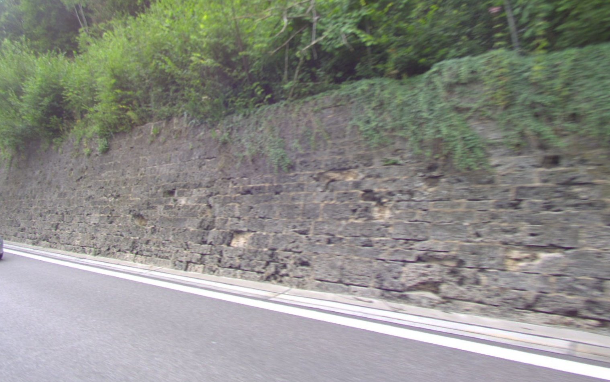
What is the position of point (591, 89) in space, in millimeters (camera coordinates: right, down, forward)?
(3347, -1148, 4982)

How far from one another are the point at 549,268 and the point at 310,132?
4331 millimetres

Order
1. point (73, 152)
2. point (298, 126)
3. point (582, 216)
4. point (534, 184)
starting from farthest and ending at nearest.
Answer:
point (73, 152) → point (298, 126) → point (534, 184) → point (582, 216)

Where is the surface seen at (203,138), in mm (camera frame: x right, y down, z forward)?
(-2493, -1242, 9621)

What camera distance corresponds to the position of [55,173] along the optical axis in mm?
15324

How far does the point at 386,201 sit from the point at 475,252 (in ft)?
4.96

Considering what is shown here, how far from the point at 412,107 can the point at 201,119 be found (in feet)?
18.0

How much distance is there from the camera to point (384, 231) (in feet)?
20.2

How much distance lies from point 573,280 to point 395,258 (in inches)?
83.2

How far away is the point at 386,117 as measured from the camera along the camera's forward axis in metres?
6.69

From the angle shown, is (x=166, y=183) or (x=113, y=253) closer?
(x=166, y=183)

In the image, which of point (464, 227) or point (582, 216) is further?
point (464, 227)

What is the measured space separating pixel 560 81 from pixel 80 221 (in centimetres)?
1330

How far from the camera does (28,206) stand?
1643 cm

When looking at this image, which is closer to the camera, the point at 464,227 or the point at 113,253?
the point at 464,227

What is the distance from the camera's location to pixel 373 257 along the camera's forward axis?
6.15 metres

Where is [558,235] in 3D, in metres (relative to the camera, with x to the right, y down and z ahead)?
(2.96, 0.51, 4.90)

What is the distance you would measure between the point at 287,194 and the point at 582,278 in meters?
4.53

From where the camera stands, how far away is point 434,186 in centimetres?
592

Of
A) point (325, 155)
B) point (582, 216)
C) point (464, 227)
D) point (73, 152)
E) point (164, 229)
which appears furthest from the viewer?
point (73, 152)

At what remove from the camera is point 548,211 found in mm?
5017

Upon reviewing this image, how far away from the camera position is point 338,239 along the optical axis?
21.4 ft

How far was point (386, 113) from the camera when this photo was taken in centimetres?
667
